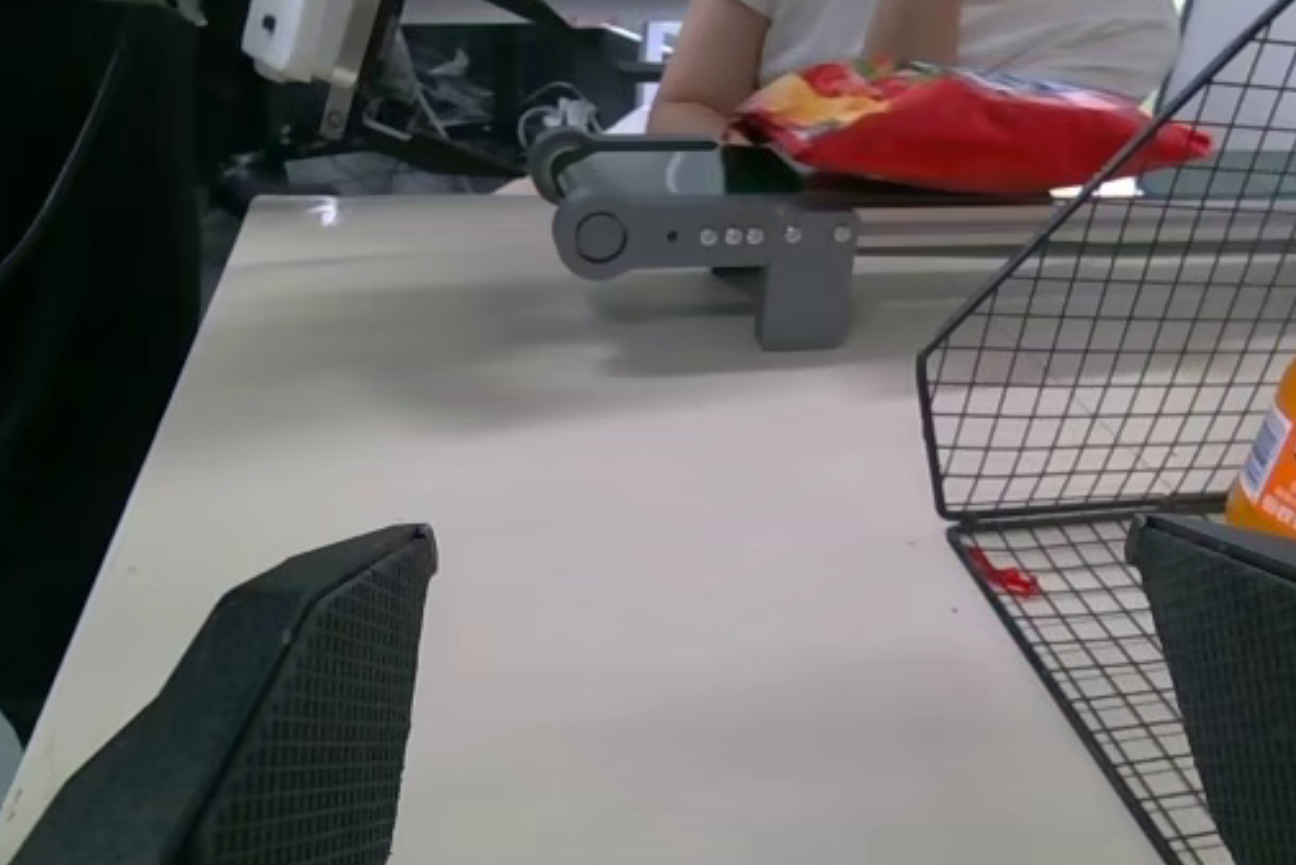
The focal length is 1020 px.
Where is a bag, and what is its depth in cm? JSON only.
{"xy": [932, 127], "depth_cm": 46.0}
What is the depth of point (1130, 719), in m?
0.282
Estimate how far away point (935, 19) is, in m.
0.827
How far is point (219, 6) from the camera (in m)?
0.393
